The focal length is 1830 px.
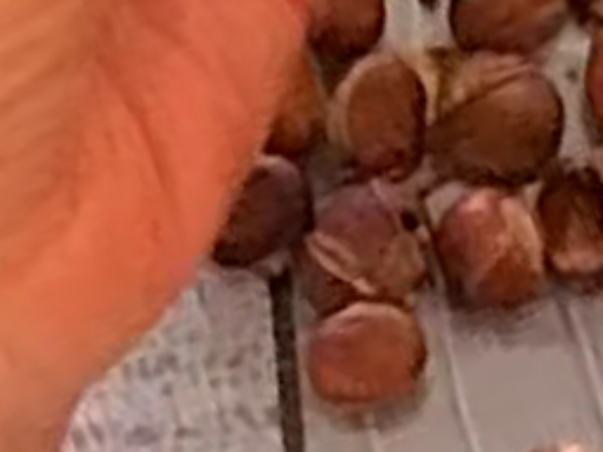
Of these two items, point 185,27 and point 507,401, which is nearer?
point 185,27

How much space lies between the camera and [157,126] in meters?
0.252

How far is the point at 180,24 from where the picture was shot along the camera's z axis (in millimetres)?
254

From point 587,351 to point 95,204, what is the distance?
0.395 ft

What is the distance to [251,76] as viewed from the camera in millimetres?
259

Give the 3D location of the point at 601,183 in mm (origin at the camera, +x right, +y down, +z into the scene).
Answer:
(55, -8, 333)

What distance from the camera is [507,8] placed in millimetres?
346

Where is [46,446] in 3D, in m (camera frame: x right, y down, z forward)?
(-0.035, 0.030, 0.259)

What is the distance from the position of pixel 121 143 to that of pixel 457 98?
0.338ft

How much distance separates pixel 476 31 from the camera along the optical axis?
34.9cm

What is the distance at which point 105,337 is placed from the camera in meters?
0.251

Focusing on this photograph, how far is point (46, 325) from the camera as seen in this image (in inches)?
9.65

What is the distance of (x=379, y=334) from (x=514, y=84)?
5.4 centimetres

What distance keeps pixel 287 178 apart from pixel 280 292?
22 millimetres

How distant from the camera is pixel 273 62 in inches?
10.27

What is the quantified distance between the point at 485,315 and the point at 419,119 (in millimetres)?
38

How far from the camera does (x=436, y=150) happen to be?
33.8cm

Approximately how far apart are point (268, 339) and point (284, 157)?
0.109ft

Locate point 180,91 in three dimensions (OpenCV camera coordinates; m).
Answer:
(-0.017, -0.019, 0.254)
